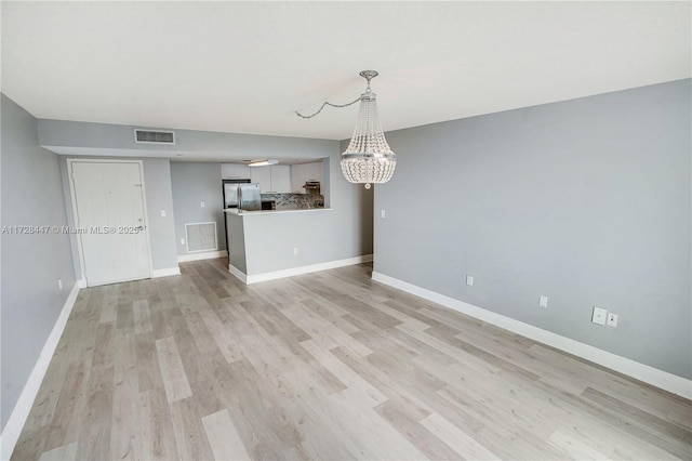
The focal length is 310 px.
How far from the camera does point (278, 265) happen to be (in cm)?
524

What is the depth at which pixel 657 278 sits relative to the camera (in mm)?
2395

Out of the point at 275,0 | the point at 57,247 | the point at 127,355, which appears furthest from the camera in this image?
the point at 57,247

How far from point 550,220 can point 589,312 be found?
2.84 feet

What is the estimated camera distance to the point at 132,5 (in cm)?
128

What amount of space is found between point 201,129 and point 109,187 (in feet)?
6.45

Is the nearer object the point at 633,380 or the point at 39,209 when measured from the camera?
the point at 633,380

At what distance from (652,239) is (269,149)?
447cm

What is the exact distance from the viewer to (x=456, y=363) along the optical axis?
276 centimetres

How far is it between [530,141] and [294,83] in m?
2.30

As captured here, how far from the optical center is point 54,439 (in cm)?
194

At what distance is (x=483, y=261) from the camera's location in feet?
11.7

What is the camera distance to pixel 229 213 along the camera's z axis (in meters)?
5.48

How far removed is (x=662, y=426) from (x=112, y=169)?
6.64m

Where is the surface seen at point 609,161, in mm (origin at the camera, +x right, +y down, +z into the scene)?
(2158, -563, 2574)

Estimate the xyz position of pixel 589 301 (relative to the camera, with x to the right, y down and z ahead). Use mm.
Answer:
(2144, 623, 2762)

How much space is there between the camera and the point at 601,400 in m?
2.29

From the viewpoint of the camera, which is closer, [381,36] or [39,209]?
[381,36]

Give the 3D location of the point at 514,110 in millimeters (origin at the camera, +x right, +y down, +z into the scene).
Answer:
(1676, -1191, 3131)

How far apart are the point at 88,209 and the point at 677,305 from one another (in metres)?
6.76

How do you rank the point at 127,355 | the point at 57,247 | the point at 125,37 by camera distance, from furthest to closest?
the point at 57,247 → the point at 127,355 → the point at 125,37

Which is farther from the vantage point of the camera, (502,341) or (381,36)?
(502,341)

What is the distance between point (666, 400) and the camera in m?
2.29
